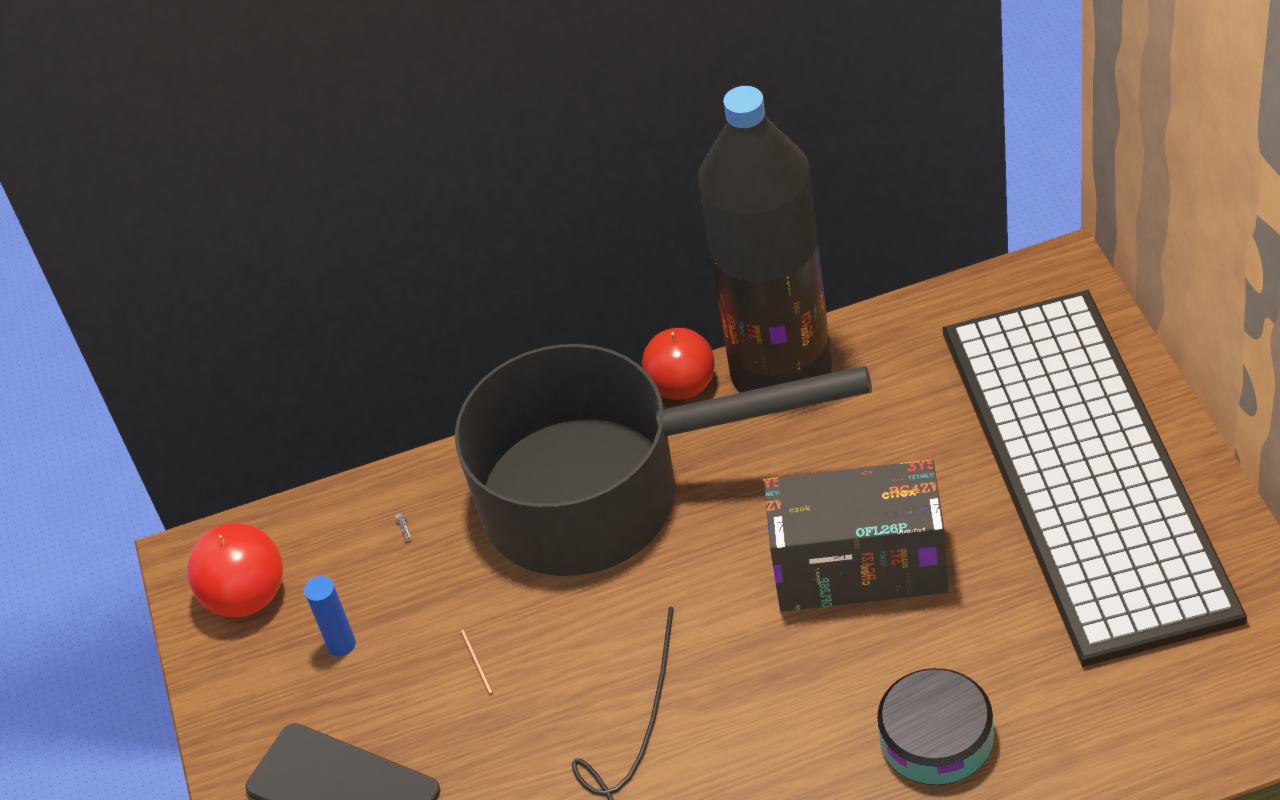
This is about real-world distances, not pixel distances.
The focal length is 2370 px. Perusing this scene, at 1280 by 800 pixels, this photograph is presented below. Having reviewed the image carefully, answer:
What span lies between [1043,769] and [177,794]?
4.071 ft

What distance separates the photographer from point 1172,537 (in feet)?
6.068

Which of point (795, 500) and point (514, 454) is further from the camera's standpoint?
point (514, 454)

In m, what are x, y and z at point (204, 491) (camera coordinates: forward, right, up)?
(2.337, -0.429, -0.090)

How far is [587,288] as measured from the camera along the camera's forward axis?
7.537ft

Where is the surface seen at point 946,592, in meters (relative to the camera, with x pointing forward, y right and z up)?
(1.860, 0.240, -0.151)

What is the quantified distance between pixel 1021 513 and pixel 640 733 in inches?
13.87

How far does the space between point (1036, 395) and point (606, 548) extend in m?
0.379

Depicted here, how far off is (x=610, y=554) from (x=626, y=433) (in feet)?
0.450

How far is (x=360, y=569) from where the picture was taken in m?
1.957

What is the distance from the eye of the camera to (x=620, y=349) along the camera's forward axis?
2373mm

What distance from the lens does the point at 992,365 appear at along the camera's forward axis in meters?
1.984

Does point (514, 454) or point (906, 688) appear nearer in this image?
point (906, 688)

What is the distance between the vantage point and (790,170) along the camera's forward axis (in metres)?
1.835

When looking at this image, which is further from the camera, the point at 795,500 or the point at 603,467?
the point at 603,467

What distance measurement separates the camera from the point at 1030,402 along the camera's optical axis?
1953 mm

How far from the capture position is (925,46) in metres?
2.205

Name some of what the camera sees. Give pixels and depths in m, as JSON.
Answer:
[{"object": "box", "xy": [856, 535], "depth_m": 1.804}]
